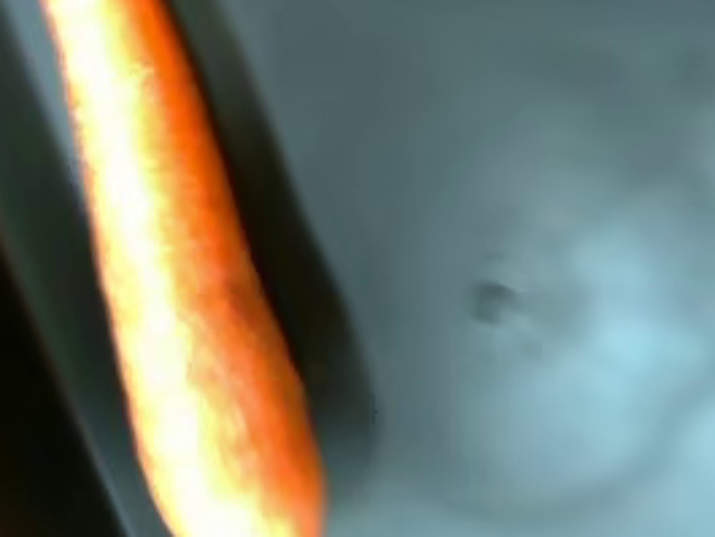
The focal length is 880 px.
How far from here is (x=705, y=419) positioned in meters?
0.16

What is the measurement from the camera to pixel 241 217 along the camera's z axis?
0.16 metres

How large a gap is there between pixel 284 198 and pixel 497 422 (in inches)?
2.27

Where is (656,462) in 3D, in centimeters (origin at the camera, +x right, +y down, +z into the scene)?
(5.8, 3.7, 16.5)

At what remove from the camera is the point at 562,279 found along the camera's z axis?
159 mm

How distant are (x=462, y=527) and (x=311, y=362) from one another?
0.04 metres

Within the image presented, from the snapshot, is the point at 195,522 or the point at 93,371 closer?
the point at 195,522

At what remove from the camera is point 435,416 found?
0.541 ft

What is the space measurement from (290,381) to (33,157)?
0.06 m

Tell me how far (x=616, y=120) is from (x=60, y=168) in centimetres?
9.8

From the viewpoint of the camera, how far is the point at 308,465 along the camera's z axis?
0.15m

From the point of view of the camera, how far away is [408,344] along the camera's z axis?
0.16 metres

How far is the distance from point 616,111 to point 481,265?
0.115ft

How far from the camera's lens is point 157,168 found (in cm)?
15.0

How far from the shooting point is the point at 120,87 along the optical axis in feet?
0.49

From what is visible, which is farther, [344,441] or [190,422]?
[344,441]

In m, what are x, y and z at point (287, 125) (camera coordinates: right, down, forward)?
(-0.012, -0.025, 0.157)

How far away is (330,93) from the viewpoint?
0.15 meters

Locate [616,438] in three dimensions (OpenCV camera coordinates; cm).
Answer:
(4.9, 3.3, 16.4)
